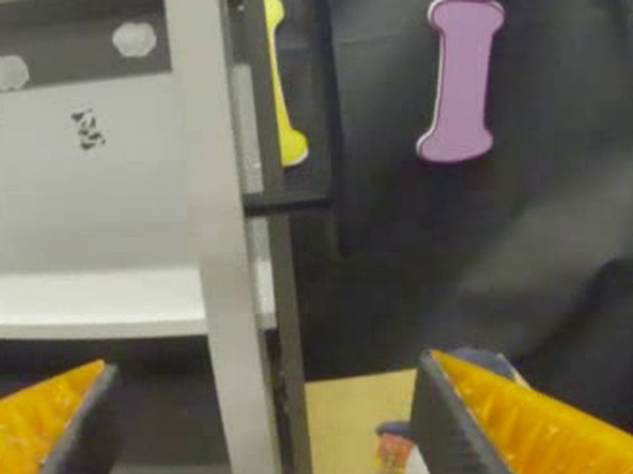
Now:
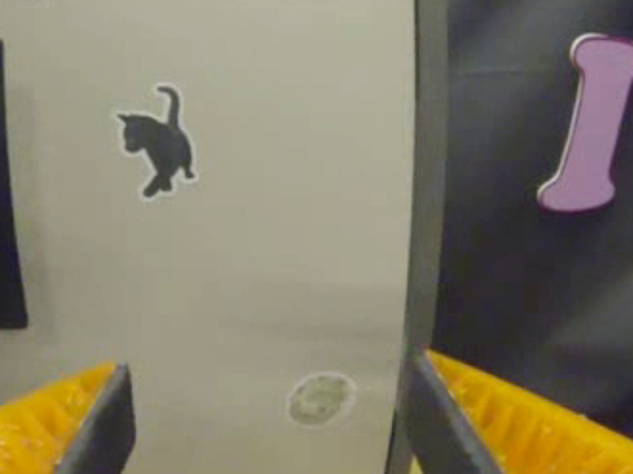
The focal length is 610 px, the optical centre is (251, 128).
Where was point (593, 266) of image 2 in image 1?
[485, 212]
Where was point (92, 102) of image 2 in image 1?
moved
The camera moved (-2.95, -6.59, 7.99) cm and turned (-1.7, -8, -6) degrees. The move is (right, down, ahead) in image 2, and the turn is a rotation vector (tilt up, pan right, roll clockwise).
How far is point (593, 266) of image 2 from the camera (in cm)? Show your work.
Same point in image 1: (485, 212)
Lens distortion: too large to triangulate
Depth by eye: about 82.9 cm
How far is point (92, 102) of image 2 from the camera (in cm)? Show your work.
Same point in image 1: it moved, so can't triangulate
Depth by eye: about 33.9 cm
